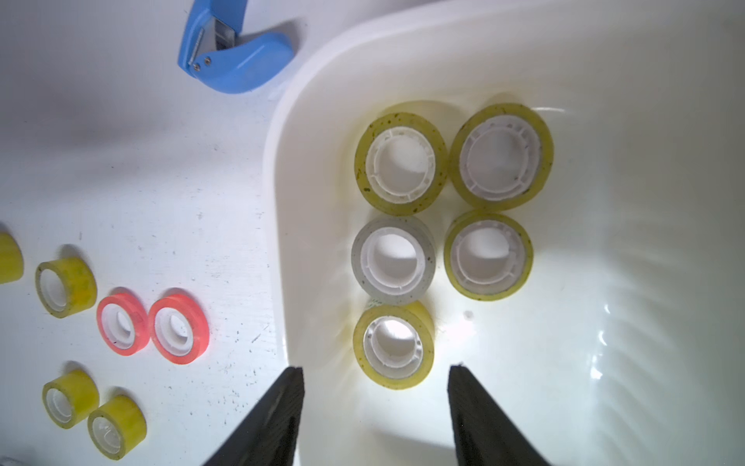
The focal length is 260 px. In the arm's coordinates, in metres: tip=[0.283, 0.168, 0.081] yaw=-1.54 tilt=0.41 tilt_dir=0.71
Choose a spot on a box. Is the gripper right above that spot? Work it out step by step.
Box: at (278, 202)
Spot straight below the gripper: (398, 313)
Error right in the image ~ -0.041 m
Error up in the image ~ 0.058 m
Image right, in the arm's axes = (cos(yaw), sin(yaw)) = (cos(-1.54), sin(-1.54)) = (0.031, -1.000)
Image up, in the arm's axes = (-sin(yaw), cos(yaw)) = (1.000, 0.031)
Move = error right * image right + error up * image up = -0.041 * (0.031, -1.000) + 0.058 * (1.000, 0.031) = (0.057, 0.043) m
New position = tip + move = (0.283, 0.168) + (0.057, 0.043) = (0.340, 0.211) m
Distance to move = sqrt(0.057**2 + 0.043**2) = 0.071 m
Lined up (within 0.02 m)? 0.071 >= 0.02, so no
